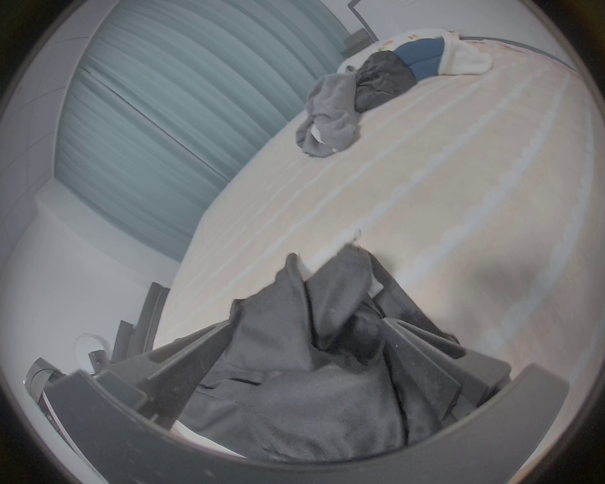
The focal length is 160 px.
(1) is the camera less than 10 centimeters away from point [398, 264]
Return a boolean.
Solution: False
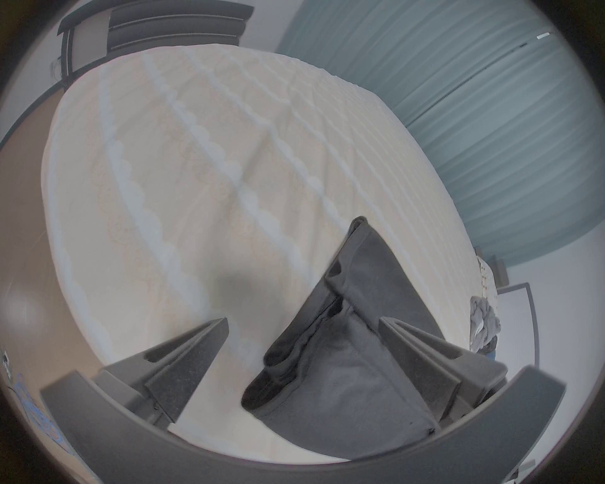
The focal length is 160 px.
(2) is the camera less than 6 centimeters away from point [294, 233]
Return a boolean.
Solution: False
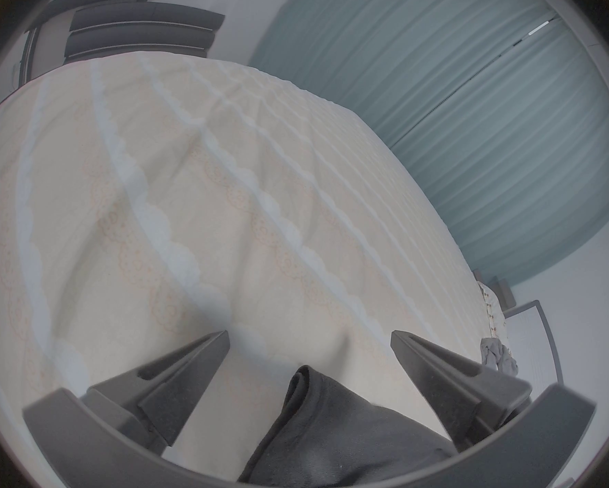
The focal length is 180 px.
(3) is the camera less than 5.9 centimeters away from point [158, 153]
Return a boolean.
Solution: False
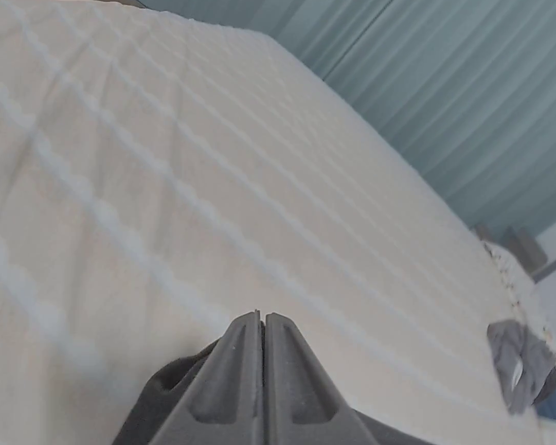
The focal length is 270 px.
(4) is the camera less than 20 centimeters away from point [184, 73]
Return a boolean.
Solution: False
